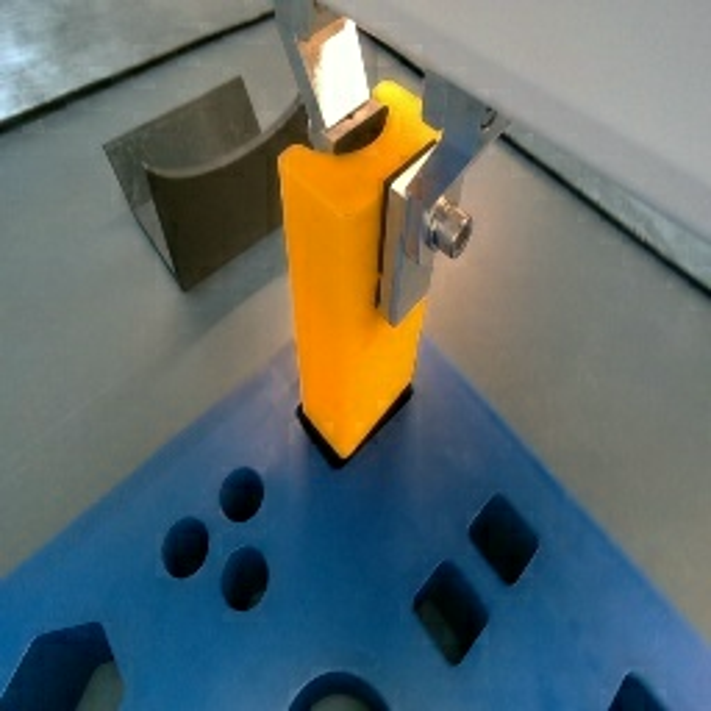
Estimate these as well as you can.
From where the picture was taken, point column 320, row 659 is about 15.5 centimetres away.
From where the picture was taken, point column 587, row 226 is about 33.9 centimetres away.
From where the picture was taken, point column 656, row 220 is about 32.4 centimetres away.
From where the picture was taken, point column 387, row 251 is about 12.8 centimetres away.
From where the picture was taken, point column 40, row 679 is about 16.1 centimetres away.
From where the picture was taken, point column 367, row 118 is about 12.9 centimetres away.
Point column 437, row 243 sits 11.7 centimetres from the camera.
